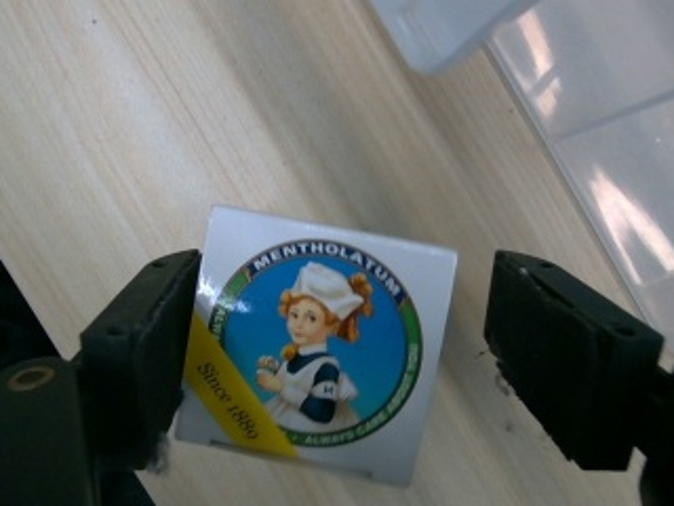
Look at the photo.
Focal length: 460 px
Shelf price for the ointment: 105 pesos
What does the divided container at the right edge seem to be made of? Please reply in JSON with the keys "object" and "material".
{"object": "divided container", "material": "clear plastic"}
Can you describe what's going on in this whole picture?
A white Mentholatum box with a round picture of a girl lies on a pale surface with a wood-like grain, between two black gripper fingers. A clear divided container is at the right, and part of a translucent plastic object shows at the top.
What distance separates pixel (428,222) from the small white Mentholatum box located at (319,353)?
2.5 inches.
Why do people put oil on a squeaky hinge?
Oil reduces the friction between the moving parts, so the hinge turns smoothly and quietly.
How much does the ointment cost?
105 pesos
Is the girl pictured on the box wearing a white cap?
Yes, she has a white cap on her head.
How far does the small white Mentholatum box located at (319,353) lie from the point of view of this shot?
4.0 inches.
